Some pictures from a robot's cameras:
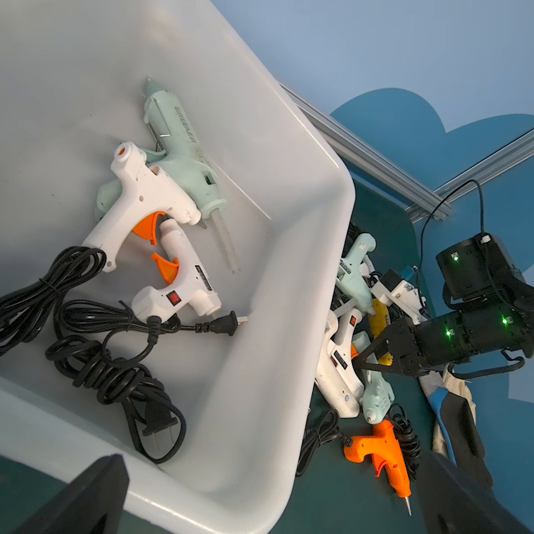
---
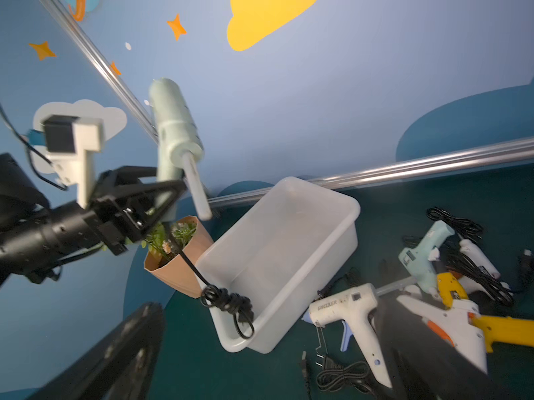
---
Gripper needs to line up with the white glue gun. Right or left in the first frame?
Left

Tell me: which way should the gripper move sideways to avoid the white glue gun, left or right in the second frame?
Left

